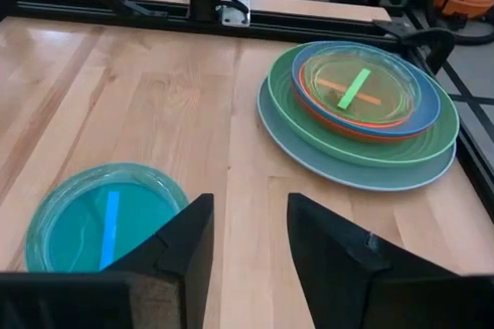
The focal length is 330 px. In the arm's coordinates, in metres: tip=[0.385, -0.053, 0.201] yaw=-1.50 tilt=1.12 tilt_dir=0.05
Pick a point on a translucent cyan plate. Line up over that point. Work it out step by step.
Translucent cyan plate: at (112, 204)
Spot straight below the gripper: below the image
Error right in the image ~ -0.111 m
Error up in the image ~ 0.134 m
Image right, in the arm's axes = (cos(yaw), sin(yaw)) = (cos(-1.50), sin(-1.50)) = (0.071, -0.997)
Image up, in the arm's axes = (-sin(yaw), cos(yaw)) = (0.997, 0.071)
Move = error right * image right + error up * image up = -0.111 * (0.071, -0.997) + 0.134 * (0.997, 0.071) = (0.126, 0.120) m
Goal = tip + move = (0.385, -0.053) + (0.126, 0.120) = (0.511, 0.067) m
Length of the move = sqrt(0.126**2 + 0.120**2) = 0.174 m
Lined up before the move (within 0.02 m)? 0.174 >= 0.02, so no
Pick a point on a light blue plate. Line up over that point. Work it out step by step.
Light blue plate: at (373, 178)
Spot straight below the gripper: below the image
Error right in the image ~ 0.176 m
Error up in the image ~ 0.171 m
Image right, in the arm's axes = (cos(yaw), sin(yaw)) = (cos(-1.50), sin(-1.50)) = (0.071, -0.997)
Image up, in the arm's axes = (-sin(yaw), cos(yaw)) = (0.997, 0.071)
Move = error right * image right + error up * image up = 0.176 * (0.071, -0.997) + 0.171 * (0.997, 0.071) = (0.183, -0.163) m
Goal = tip + move = (0.385, -0.053) + (0.183, -0.163) = (0.568, -0.216) m
Length of the move = sqrt(0.183**2 + (-0.163)**2) = 0.245 m
Lined up before the move (within 0.02 m)? 0.245 >= 0.02, so no
